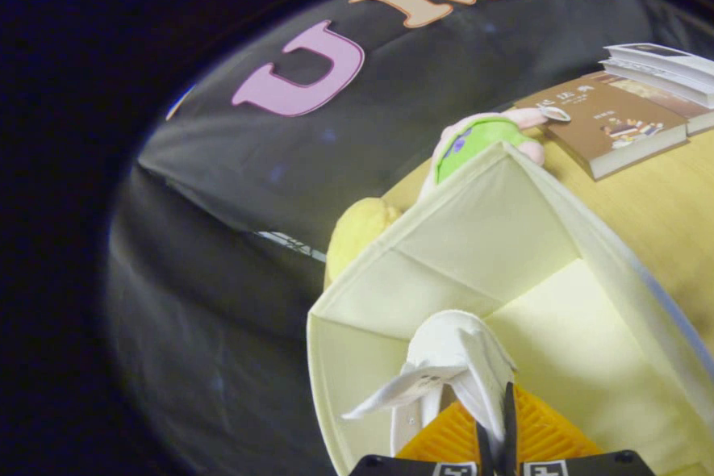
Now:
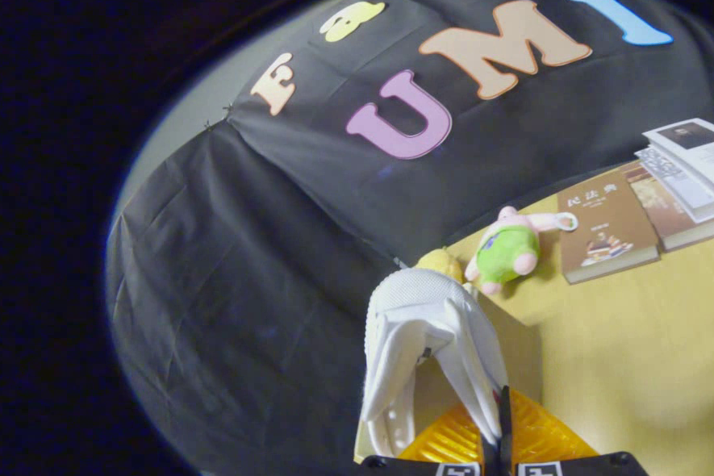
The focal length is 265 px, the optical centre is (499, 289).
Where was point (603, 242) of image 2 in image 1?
[623, 125]
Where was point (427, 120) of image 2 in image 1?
[333, 62]
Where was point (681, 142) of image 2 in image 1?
[652, 52]
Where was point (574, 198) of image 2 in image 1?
[543, 101]
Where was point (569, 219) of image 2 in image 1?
[558, 113]
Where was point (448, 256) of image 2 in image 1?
[382, 202]
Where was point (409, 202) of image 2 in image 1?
[311, 165]
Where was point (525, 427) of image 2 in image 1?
on the gripper
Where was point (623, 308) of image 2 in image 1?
[689, 197]
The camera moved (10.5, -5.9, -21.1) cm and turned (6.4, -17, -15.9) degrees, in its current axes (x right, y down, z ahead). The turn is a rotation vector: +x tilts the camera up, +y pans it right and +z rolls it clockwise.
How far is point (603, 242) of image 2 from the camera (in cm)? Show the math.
In image 1: (623, 125)
Lens distortion: too large to triangulate
Estimated depth: about 41.2 cm
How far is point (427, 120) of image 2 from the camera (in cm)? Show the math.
In image 1: (333, 62)
Lens distortion: too large to triangulate
Estimated depth: about 60.3 cm
